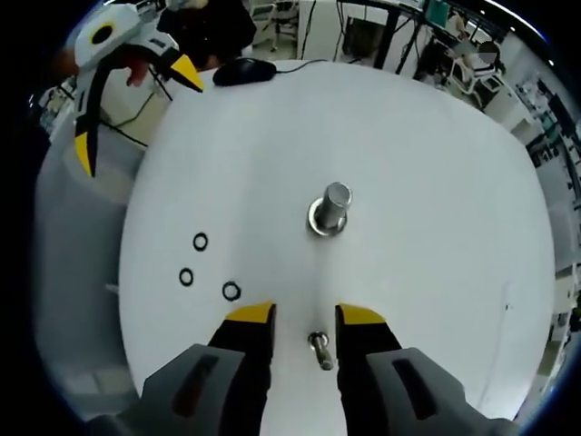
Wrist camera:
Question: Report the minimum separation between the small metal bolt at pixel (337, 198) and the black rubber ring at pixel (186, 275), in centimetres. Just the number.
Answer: 13

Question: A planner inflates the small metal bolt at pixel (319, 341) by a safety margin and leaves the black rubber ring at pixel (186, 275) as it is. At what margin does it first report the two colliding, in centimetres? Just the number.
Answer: 12

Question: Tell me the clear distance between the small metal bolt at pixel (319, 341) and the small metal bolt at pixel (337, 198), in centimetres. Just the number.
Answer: 9

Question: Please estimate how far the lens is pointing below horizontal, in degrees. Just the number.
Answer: 72

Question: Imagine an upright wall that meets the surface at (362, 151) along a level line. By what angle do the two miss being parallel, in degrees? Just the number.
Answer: 90

